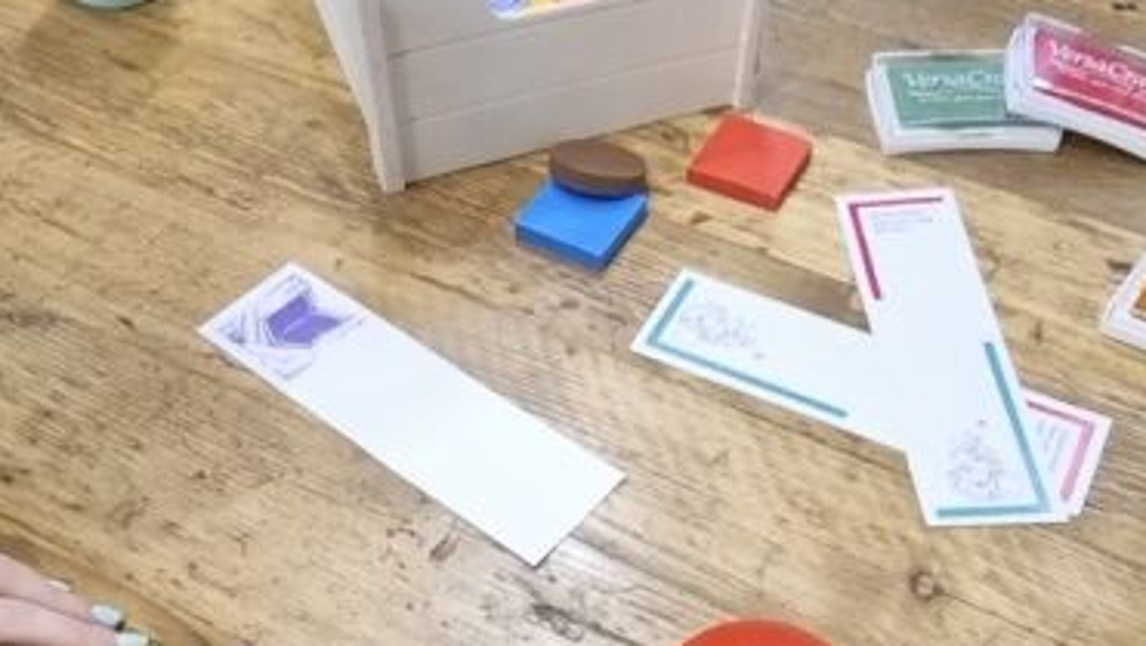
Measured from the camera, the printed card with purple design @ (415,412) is 63.9 cm away.
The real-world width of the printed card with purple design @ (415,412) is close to 6.3 cm.
